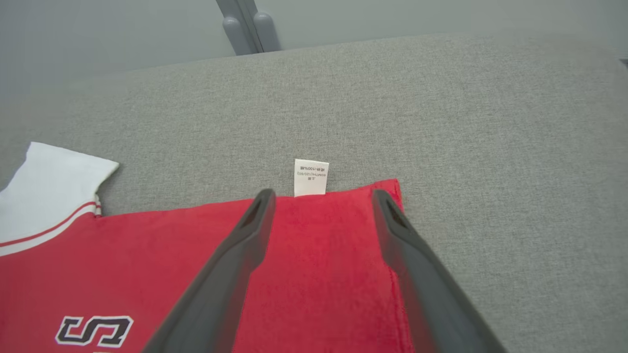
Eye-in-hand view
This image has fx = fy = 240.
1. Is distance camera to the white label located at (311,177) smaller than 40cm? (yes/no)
Yes
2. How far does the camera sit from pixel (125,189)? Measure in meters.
About 0.217m
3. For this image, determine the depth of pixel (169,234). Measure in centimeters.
About 19.7cm
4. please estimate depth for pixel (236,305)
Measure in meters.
About 0.068m
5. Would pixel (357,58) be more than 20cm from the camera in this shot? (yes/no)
Yes
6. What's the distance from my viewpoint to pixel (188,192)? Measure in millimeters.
About 210mm
